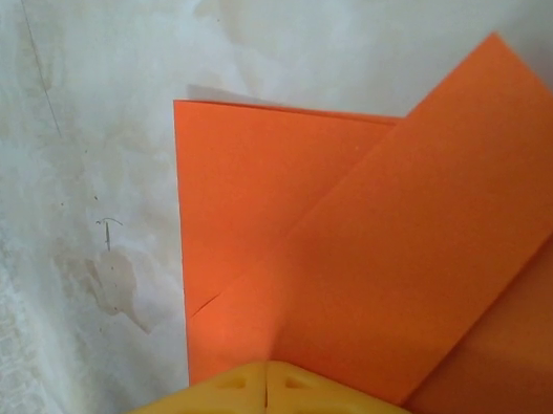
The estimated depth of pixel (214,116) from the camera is 0.09 m.
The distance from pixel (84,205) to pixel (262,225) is 0.09 m.
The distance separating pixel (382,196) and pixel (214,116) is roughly 0.04 m.
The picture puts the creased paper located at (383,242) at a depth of 0.07 m.
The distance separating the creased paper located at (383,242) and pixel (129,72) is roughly 0.08 m.
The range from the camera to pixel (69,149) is 0.15 m.
